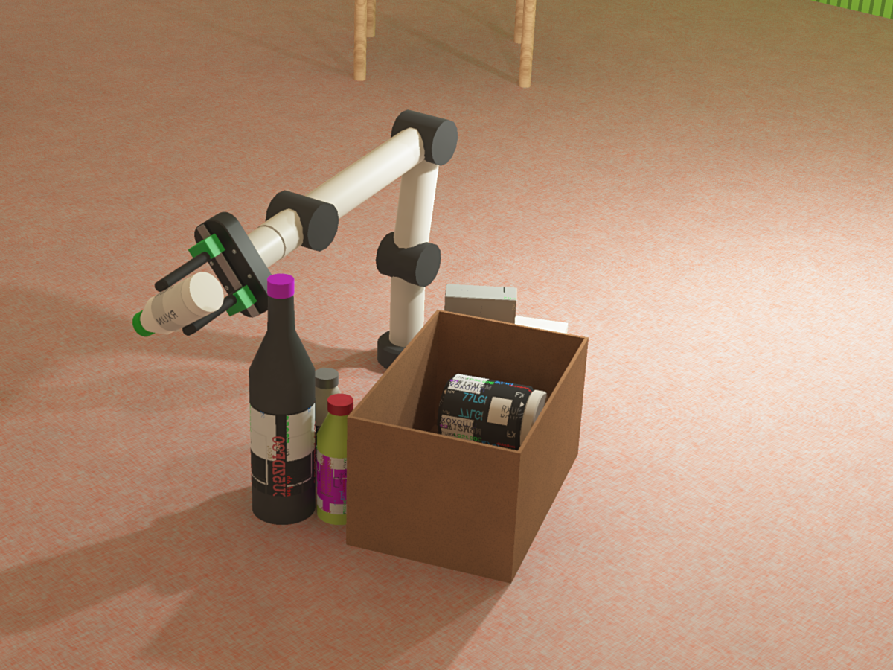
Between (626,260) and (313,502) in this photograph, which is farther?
(626,260)

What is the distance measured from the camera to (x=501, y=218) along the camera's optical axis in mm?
2596

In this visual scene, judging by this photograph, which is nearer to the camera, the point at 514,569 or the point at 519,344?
the point at 514,569

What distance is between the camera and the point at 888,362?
7.029ft

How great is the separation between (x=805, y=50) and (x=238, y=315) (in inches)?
81.30

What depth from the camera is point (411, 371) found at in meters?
1.780

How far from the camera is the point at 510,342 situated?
183.3cm

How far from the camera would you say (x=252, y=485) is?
170.7cm

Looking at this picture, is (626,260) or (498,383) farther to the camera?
(626,260)

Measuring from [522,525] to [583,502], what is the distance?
0.579 feet

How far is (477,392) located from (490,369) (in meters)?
0.089

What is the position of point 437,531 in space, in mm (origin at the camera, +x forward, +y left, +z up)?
(1622, 10, -220)

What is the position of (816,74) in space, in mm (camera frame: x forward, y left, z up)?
(3508, -899, 631)

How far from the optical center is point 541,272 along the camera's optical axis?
238.8cm

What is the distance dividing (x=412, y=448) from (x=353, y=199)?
40.3 cm

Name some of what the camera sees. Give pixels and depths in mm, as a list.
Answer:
- jar [489, 411]: 1762 mm

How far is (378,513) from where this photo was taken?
1639 millimetres

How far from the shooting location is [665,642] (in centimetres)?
153.5
